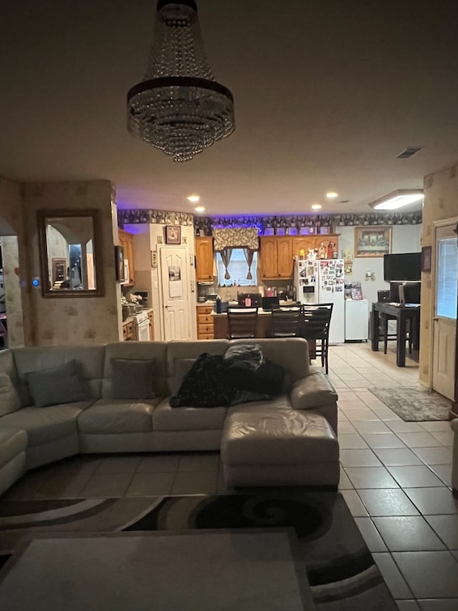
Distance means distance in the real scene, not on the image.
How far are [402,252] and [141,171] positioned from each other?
19.5ft

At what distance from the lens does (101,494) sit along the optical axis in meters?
2.92

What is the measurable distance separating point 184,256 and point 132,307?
6.06ft

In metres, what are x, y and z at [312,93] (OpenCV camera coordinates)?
(0.52, -1.32, 2.69)

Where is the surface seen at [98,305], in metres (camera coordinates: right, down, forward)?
(-1.60, 0.00, 5.32)

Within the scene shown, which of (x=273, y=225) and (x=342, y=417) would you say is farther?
(x=273, y=225)

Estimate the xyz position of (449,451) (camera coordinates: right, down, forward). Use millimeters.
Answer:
(1780, 1182, 3425)

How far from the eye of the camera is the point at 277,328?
20.2 ft

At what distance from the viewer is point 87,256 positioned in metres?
5.31

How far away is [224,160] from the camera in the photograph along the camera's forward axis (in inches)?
167

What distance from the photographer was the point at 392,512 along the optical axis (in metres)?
2.61

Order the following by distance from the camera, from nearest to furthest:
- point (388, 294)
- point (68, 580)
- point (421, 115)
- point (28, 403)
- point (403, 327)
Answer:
point (68, 580) → point (421, 115) → point (28, 403) → point (403, 327) → point (388, 294)

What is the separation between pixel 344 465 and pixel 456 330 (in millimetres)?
1873

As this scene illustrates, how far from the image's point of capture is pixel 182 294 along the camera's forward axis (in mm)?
7961

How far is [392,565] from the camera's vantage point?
7.02 feet

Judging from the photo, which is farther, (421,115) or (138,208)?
(138,208)

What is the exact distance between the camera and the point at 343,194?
628cm

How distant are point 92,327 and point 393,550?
4147 mm

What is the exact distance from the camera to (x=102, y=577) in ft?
6.85

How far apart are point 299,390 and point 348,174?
9.07ft

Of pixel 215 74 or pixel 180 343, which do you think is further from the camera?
pixel 180 343

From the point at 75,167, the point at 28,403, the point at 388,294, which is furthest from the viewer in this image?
the point at 388,294

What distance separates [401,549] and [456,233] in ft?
10.1
